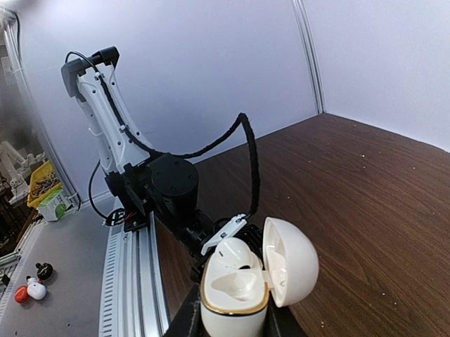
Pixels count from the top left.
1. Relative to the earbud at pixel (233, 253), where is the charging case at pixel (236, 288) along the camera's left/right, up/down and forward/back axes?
right by 0.0in, then down by 0.3in, then back by 0.7in
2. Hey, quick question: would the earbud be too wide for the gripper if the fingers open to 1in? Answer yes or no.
no
